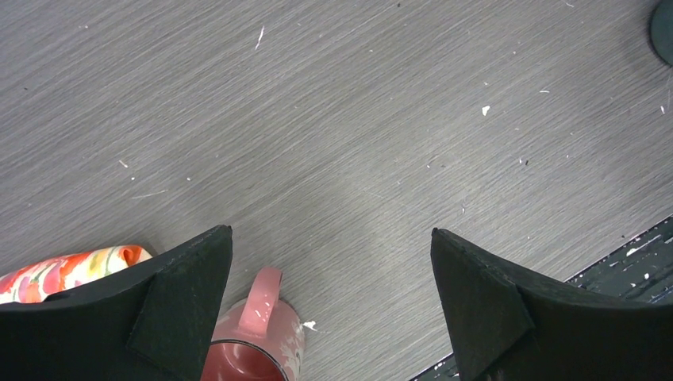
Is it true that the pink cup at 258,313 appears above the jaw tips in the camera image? no
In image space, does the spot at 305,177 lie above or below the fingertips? above
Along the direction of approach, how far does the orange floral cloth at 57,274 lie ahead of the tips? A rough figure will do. ~5cm
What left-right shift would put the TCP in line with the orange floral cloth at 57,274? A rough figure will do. 24cm to the left
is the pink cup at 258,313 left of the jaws yes
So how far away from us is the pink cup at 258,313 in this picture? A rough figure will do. ~23cm
